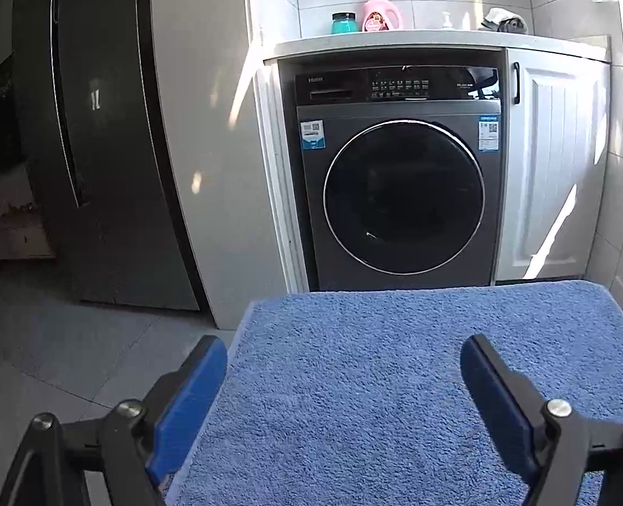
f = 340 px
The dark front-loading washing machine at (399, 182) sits 37.0 in from the camera.
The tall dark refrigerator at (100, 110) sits 39.1 in from the camera.
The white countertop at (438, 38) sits 30.0 in from the camera.
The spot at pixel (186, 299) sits 51.4 in from the camera.
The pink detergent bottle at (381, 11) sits 45.5 in from the camera.
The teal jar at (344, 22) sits 47.6 in from the camera.
